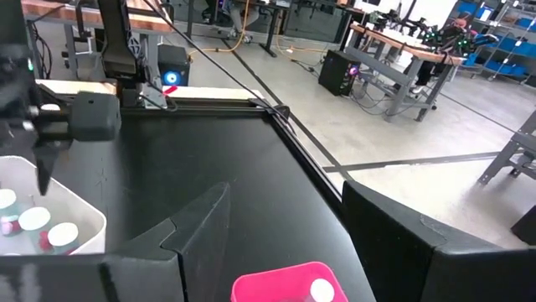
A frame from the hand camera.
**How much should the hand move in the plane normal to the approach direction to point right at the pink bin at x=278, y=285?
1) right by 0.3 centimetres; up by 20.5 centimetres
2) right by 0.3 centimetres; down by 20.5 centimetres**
2

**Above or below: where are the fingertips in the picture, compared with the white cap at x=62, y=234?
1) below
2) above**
2

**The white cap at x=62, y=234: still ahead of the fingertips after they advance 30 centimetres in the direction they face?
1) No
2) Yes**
1

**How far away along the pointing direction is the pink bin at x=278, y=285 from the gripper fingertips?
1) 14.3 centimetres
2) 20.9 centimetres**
1

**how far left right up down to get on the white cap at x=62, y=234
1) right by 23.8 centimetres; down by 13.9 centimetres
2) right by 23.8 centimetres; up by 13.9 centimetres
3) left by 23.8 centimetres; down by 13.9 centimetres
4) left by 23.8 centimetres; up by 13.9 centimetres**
3

